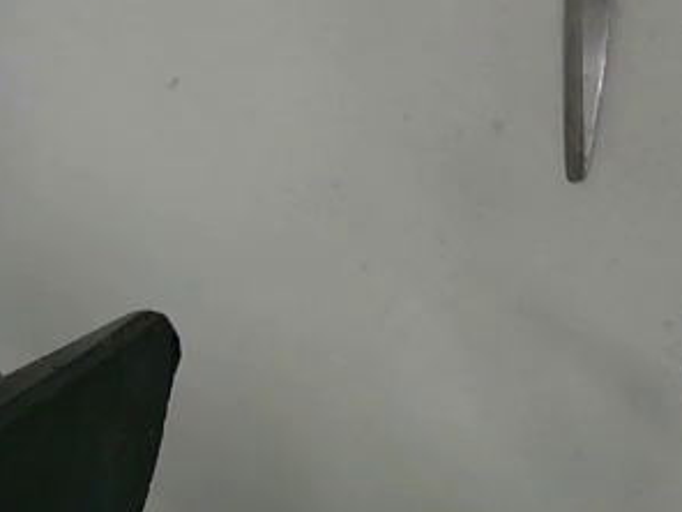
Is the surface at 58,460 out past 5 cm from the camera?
yes
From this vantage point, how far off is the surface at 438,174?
25.2 cm
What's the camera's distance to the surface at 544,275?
23.4 cm
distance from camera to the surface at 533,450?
23.3 cm
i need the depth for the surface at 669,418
21.6 cm
